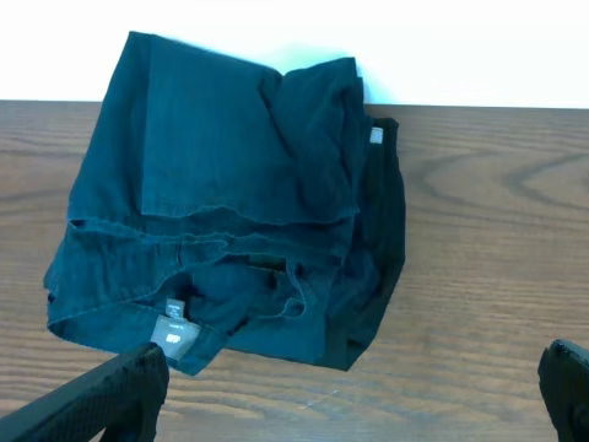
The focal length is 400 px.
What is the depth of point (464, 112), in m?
0.491
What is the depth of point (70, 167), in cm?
46.5
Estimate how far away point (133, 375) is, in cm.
8.1
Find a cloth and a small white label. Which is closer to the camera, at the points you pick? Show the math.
Cloth: pixel (236, 216), depth ≈ 31.9 cm
Small white label: pixel (378, 130), depth ≈ 41.4 cm
Compare the depths: 31.9 < 41.4
Answer: cloth
